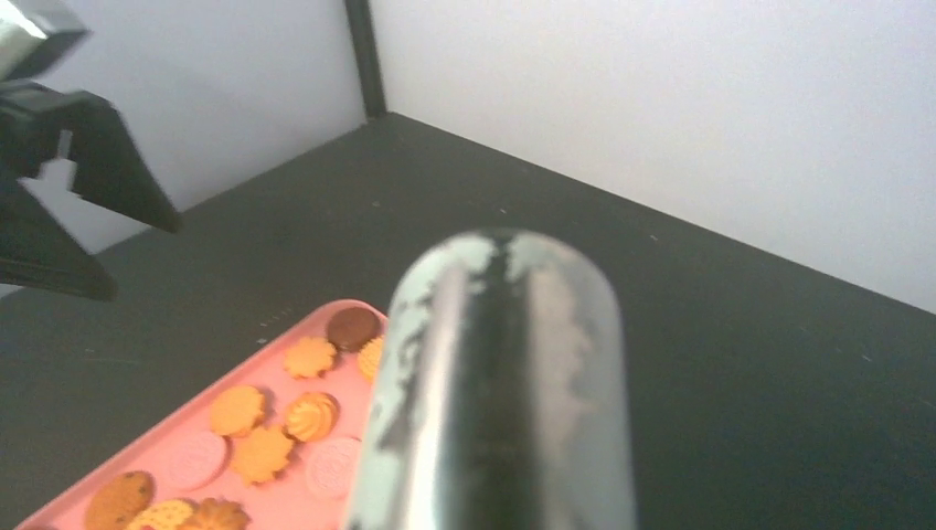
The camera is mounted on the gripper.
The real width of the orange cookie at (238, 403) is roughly 4.1 cm.
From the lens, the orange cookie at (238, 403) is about 36.8 cm away.
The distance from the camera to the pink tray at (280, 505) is 32.2 cm.
